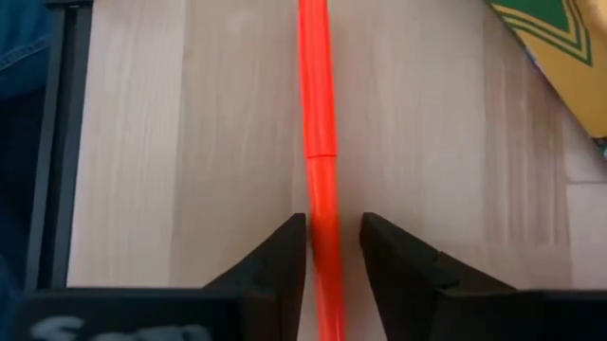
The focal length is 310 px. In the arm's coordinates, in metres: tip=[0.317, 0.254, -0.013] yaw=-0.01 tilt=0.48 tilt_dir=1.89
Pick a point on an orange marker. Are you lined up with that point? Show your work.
Orange marker: pixel (315, 33)
Where the gripper would land: (335, 223)
Error right in the image ≈ -0.005 m
Error up in the image ≈ 0.060 m
Image right, in the arm's axes = (cos(yaw), sin(yaw)) = (cos(-0.01), sin(-0.01)) = (1.000, -0.010)
Image up, in the arm's axes = (-sin(yaw), cos(yaw)) = (0.010, 1.000)
Move = error right · image right + error up · image up = -0.005 · (1.000, -0.010) + 0.060 · (0.010, 1.000) = (-0.004, 0.060) m
Target = tip + move = (0.317, 0.254) + (-0.004, 0.060) = (0.313, 0.314) m
Distance to move = √((-0.004)² + 0.060²) = 0.060 m
Lined up (within 0.02 m)? 0.060 ≥ 0.02, so no
